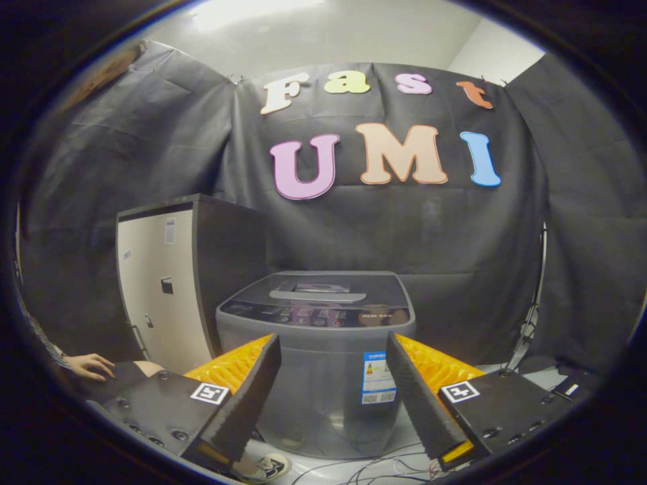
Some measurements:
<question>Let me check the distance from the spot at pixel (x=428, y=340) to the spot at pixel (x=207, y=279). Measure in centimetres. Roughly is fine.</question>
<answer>79cm</answer>
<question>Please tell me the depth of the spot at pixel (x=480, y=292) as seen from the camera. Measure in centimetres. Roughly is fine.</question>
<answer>The camera is 66cm from the spot at pixel (x=480, y=292).</answer>
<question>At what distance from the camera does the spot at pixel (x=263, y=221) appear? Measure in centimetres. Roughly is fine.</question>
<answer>Around 61cm.</answer>
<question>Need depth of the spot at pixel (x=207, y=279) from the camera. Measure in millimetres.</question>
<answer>Somewhere near 370mm.</answer>
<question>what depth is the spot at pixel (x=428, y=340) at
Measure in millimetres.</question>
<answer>The depth is 702mm.</answer>
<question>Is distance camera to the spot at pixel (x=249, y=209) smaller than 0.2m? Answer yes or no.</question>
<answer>No</answer>
